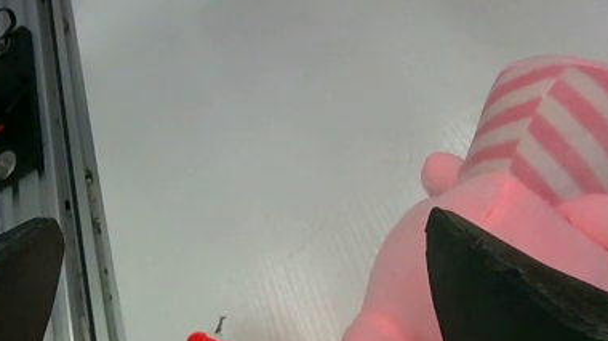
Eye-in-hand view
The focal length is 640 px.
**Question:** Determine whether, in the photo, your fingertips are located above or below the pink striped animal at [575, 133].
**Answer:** below

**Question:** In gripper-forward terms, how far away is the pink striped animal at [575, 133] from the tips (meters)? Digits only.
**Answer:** 0.106

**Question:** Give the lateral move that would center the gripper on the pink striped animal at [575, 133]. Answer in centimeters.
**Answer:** 14.7 right

